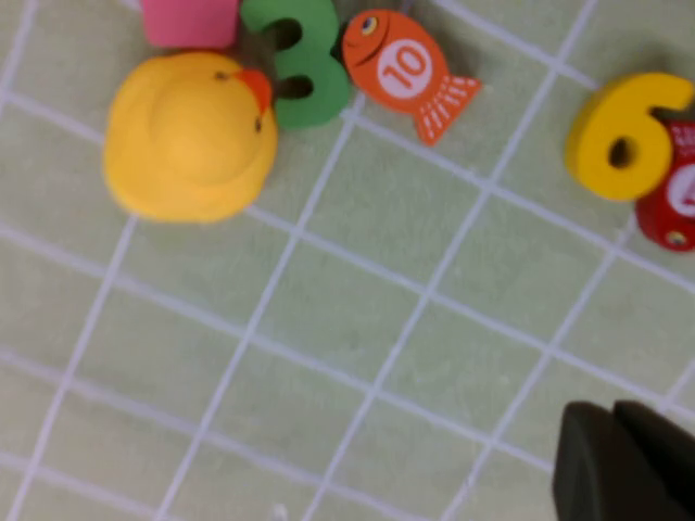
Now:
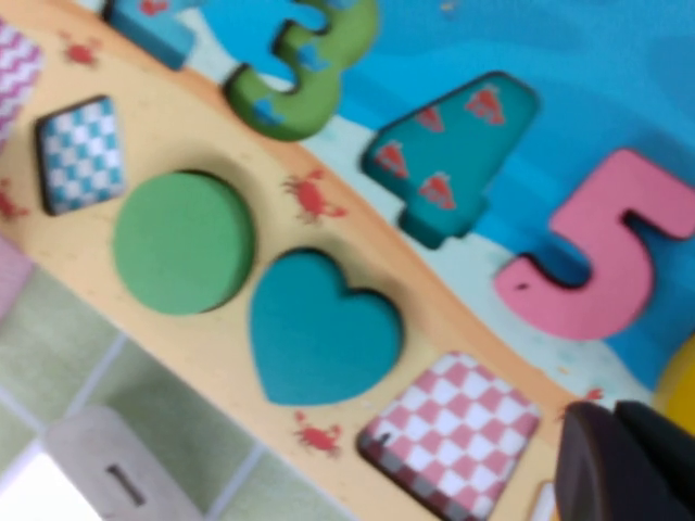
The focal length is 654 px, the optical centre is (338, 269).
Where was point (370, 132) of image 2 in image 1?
out of view
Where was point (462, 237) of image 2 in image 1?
out of view
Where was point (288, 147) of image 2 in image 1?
out of view
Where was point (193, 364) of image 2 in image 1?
out of view
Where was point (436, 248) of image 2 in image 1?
out of view
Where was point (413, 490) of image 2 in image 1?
out of view
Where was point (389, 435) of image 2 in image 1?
out of view
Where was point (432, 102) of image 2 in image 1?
out of view
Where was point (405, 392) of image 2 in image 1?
out of view
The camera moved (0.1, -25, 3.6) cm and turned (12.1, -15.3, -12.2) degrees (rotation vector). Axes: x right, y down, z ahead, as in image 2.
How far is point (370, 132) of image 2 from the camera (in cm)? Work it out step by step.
In image 1: out of view, so can't triangulate
Estimated depth ≈ 14.7 cm
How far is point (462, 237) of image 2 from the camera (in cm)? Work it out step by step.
In image 1: out of view, so can't triangulate
Estimated depth ≈ 14.5 cm
